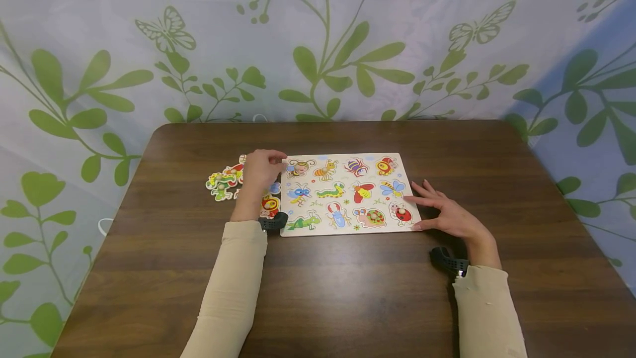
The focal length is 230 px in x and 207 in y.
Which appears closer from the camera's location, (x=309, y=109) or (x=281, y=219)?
(x=281, y=219)

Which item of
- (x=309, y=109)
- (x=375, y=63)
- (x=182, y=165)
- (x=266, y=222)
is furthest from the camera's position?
(x=309, y=109)

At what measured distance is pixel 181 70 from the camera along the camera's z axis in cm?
53.1

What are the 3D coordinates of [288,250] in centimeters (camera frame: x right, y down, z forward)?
(-4.9, 15.3, 45.7)

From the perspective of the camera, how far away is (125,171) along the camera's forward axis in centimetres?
57.1

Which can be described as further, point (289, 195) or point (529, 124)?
point (529, 124)

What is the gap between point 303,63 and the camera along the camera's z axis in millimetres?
504

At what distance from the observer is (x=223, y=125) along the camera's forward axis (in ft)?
2.177

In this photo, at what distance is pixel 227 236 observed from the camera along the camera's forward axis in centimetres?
40.6

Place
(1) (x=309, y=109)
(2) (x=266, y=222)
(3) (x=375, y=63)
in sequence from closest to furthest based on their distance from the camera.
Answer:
(2) (x=266, y=222)
(3) (x=375, y=63)
(1) (x=309, y=109)

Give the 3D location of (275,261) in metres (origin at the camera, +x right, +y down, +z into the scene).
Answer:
(-0.073, 0.172, 0.443)

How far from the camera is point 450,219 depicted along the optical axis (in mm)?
433

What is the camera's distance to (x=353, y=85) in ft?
1.863

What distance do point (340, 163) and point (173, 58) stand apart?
1.471ft

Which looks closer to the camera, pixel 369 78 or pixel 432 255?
pixel 432 255

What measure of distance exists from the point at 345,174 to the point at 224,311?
0.376 meters

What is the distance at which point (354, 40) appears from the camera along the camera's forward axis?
464 mm

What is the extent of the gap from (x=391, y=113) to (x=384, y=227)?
36.2cm

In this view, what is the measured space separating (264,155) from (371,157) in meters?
0.273

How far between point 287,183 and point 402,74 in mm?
377

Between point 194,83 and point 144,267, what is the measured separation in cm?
45.4

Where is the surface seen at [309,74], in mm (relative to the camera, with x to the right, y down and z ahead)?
(-11, -265, 530)

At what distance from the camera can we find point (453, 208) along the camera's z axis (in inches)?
17.46
